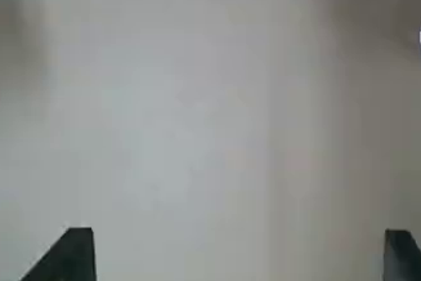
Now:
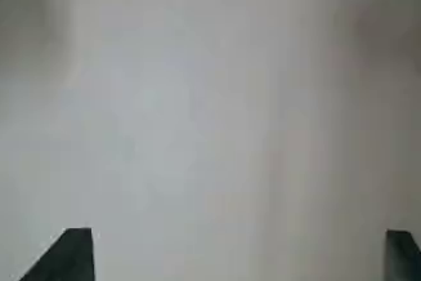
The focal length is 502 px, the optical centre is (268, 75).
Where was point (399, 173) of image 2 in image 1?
[396, 152]
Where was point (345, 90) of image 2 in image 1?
[331, 76]
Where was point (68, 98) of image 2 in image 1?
[55, 115]
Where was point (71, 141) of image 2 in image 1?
[63, 157]
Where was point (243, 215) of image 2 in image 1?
[244, 212]
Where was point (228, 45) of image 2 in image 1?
[208, 44]
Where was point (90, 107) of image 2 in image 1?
[78, 121]
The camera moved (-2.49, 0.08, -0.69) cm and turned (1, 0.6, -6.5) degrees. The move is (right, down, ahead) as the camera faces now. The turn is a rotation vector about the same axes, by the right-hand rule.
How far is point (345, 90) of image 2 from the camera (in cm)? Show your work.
Match in image 1: (331, 76)
Lens distortion: small
Without the rotation = (331, 76) rotated by (-1, -0.6, 6.5) degrees = (325, 92)
Parallax in x = 325 − 345 = -20 px
Pixels from centre = 325 − 268 = 57 px
Depth = (focal length × move right − pixels from centre × move ahead) / parallax = (502 × (-2.49) − 57 × (-0.69)) / (-20) = (-1249.98 − (-39.33)) / (-20) = -1210.65 / (-20) = 60.5 cm
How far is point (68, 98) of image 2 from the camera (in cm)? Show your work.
Match in image 1: (55, 115)
Lens distortion: small
Without the rotation = (55, 115) rotated by (-1, -0.6, 6.5) degrees = (45, 99)
Parallax in x = 45 − 68 = -23 px
Pixels from centre = 45 − 268 = -223 px
Depth = (focal length × move right − pixels from centre × move ahead) / parallax = (502 × (-2.49) − (-223) × (-0.69)) / (-23) = (-1249.98 − 153.87) / (-23) = -1403.85 / (-23) = 61.0 cm
